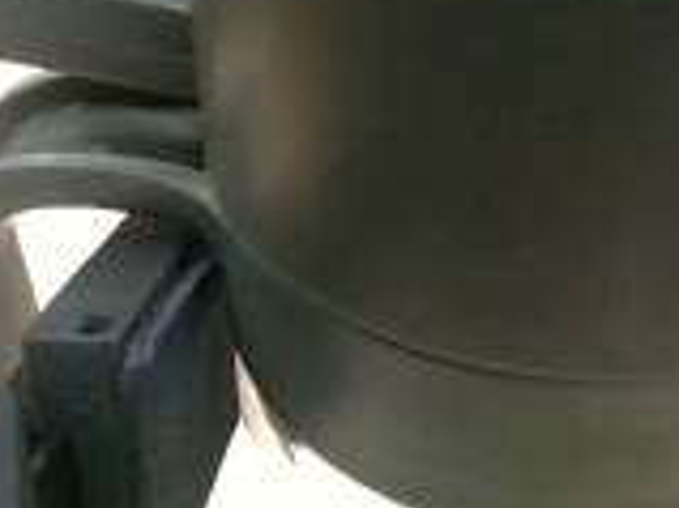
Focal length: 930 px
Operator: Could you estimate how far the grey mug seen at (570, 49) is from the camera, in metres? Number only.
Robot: 0.051
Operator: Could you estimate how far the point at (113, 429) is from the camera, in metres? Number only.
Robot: 0.077
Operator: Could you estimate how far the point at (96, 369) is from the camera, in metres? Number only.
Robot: 0.075
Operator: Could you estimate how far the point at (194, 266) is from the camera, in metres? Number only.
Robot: 0.089
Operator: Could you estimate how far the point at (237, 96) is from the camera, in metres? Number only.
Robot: 0.068
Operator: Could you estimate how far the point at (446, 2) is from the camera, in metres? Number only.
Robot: 0.052
